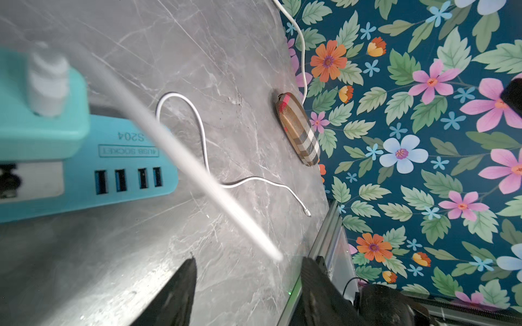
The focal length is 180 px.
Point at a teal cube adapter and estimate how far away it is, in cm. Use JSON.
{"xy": [37, 137], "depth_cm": 5.8}
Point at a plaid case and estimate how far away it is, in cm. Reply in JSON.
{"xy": [292, 118], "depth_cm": 32.6}
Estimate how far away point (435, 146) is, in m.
0.409
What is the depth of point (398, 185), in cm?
46.4
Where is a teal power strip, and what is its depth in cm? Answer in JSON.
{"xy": [118, 170], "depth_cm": 11.0}
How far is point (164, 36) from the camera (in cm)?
18.4
